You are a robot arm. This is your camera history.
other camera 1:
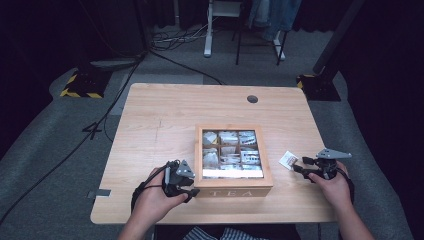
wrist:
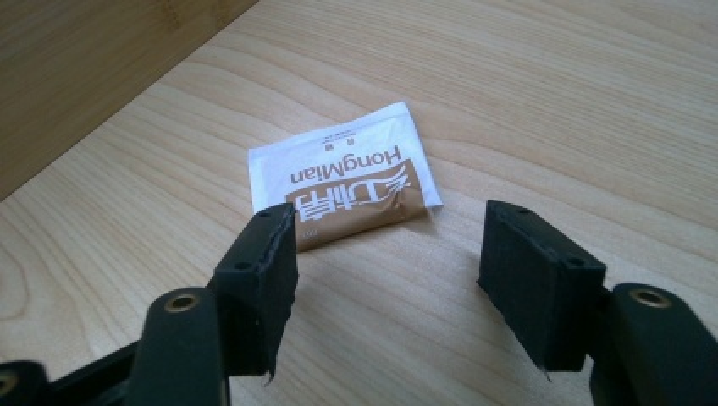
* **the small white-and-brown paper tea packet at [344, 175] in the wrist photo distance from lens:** 12 centimeters
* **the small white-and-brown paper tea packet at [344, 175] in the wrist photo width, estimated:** 6 centimeters
